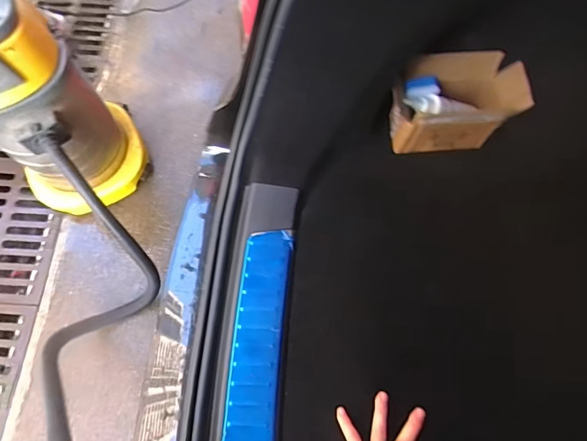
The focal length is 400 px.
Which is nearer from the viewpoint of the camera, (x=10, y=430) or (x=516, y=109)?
(x=516, y=109)

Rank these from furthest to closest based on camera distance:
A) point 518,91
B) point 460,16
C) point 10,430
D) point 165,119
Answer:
point 165,119 → point 10,430 → point 518,91 → point 460,16

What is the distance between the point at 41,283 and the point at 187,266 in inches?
36.69

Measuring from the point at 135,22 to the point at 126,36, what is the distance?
0.204ft

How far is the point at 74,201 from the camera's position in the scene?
4.438 feet

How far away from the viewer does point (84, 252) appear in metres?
1.317

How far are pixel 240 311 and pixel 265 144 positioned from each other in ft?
0.842

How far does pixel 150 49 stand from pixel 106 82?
213 millimetres

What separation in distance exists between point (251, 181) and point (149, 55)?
1.186m

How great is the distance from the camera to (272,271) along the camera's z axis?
1.967 ft

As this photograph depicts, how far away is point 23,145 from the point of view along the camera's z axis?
38.46 inches

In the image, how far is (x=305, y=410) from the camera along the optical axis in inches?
21.78

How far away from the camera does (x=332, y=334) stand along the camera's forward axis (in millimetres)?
593

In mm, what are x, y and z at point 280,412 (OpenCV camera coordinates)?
(-17, 262, 548)

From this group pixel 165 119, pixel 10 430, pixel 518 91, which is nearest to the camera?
pixel 518 91

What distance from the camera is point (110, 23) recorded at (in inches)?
63.20

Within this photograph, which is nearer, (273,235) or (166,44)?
(273,235)

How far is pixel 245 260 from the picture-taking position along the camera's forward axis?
1.996ft

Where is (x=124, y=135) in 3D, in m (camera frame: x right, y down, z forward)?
(-0.569, -0.285, 1.349)

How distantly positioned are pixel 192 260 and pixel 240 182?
0.148m

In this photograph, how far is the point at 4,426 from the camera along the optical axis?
3.731ft

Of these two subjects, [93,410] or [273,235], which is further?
[93,410]

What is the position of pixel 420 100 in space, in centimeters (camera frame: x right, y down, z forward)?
(19.0, -17.9, 60.0)
